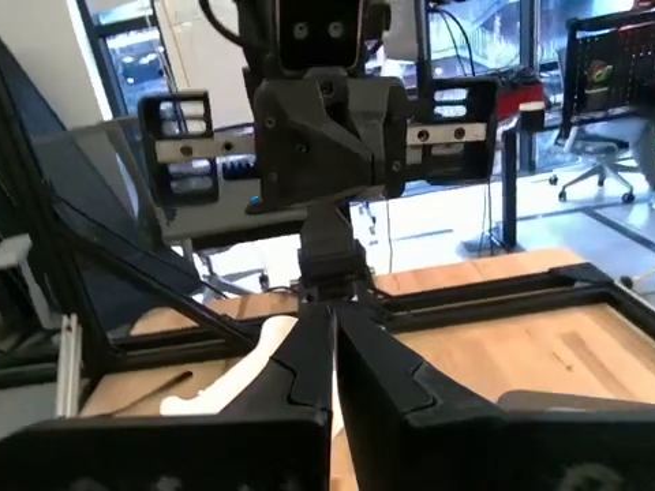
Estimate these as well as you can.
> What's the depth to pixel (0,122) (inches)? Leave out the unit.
19.4
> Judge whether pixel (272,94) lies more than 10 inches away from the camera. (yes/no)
No
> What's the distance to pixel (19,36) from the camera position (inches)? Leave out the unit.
109.9
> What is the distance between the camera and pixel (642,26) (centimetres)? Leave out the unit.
185.2
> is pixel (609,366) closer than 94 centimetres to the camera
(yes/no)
Yes
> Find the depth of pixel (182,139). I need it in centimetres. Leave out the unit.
22.1
